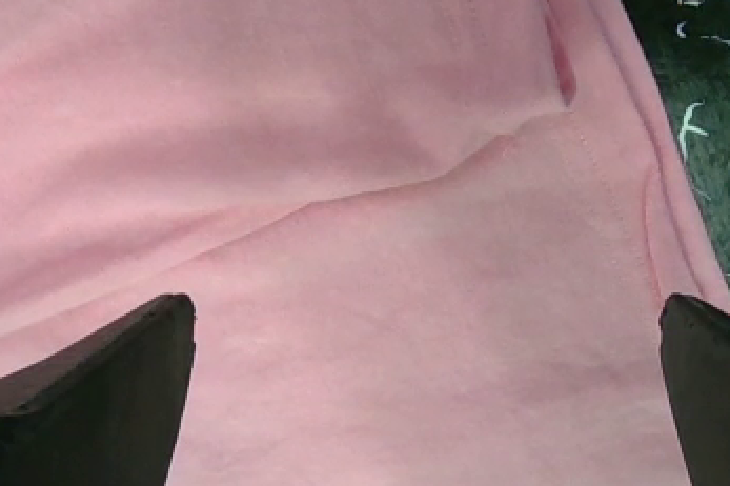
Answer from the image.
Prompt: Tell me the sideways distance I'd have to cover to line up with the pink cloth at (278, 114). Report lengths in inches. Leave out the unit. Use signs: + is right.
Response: -1.5

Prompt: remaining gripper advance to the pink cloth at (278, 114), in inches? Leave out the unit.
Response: 3.1

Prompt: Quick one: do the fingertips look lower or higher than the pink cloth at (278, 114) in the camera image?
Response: lower

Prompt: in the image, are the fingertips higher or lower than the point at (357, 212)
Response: lower

